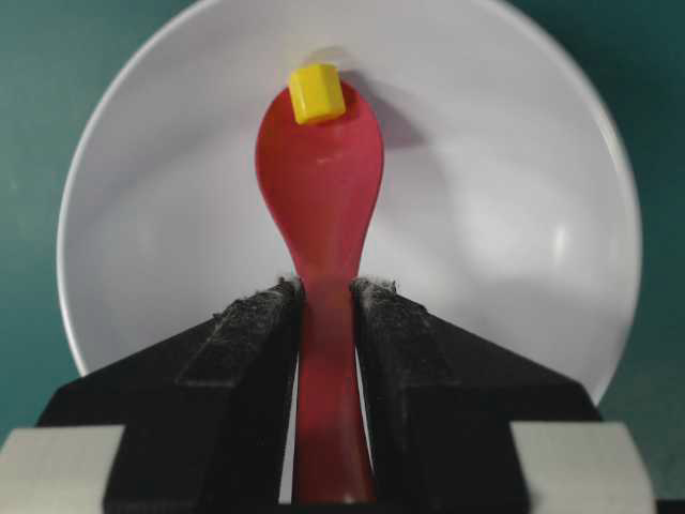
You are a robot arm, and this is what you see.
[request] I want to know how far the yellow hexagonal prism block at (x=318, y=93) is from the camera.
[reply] about 19.2 centimeters
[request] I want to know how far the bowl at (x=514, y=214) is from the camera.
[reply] about 21.4 centimeters
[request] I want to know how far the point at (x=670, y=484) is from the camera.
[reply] about 23.8 centimeters
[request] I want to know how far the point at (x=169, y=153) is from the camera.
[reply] about 20.9 centimeters
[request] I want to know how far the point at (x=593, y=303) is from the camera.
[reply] about 18.6 centimeters
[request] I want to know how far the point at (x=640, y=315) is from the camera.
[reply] about 23.6 centimeters
